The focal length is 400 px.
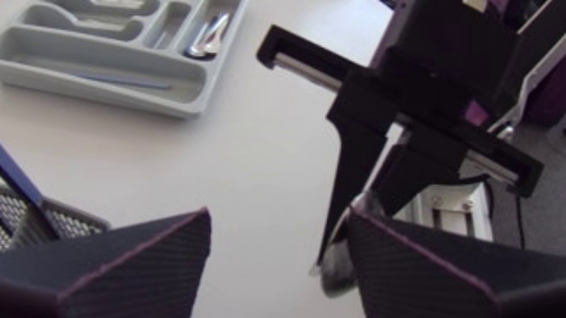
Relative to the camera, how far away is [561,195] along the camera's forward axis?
1.386 metres

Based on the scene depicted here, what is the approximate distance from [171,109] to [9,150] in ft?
0.734

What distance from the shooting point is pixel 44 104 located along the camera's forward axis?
473 millimetres

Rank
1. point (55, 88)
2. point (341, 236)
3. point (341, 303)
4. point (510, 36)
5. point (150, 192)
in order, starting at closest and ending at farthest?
point (510, 36)
point (341, 236)
point (341, 303)
point (150, 192)
point (55, 88)

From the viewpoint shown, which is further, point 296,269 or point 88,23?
point 88,23

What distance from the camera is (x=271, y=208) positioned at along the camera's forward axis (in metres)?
0.426

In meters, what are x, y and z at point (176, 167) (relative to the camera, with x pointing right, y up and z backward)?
(-0.120, -0.011, -0.442)

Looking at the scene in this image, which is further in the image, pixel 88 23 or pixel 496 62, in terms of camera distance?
pixel 88 23

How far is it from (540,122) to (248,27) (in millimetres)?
1628

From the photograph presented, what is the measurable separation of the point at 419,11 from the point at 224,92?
42.0 cm

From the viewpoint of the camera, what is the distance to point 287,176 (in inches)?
17.89

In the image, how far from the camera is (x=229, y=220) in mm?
411

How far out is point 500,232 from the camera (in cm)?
125.5

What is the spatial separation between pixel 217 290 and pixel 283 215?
0.359 feet

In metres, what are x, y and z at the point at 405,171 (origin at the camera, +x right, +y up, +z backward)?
(0.057, -0.007, -0.182)

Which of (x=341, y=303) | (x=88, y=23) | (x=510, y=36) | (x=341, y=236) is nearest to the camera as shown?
(x=510, y=36)

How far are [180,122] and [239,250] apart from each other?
185 mm

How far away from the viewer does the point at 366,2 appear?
0.715 meters

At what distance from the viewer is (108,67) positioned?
0.518 meters

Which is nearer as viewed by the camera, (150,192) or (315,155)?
(150,192)

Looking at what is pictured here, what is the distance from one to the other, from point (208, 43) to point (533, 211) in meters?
1.376

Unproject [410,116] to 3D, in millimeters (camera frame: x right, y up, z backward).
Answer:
(60, 19, -180)

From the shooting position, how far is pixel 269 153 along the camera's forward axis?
47.0cm
